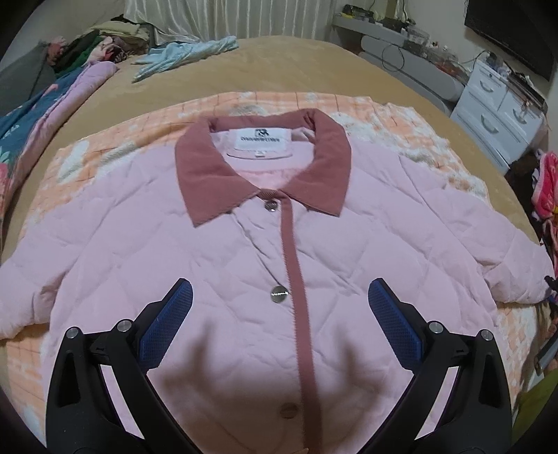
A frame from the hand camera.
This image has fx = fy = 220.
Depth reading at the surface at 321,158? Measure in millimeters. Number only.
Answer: 252
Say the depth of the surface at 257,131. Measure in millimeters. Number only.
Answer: 291
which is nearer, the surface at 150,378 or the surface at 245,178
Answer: surface at 150,378
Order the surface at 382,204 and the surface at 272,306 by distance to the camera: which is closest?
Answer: surface at 272,306
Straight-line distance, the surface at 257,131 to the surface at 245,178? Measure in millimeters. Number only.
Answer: 94
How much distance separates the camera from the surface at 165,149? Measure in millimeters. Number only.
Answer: 264
